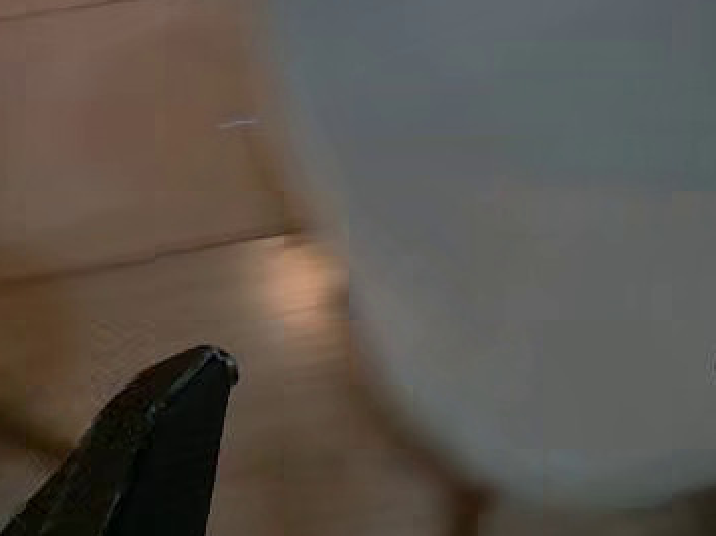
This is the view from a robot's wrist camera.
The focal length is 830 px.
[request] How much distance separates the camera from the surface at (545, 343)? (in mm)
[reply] 456
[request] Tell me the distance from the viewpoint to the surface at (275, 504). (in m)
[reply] 0.854
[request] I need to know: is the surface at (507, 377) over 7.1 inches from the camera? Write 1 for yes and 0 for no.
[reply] 1
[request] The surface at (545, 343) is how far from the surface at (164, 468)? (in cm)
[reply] 39.0
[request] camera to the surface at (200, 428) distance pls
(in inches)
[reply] 3.9
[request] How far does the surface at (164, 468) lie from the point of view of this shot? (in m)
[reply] 0.087
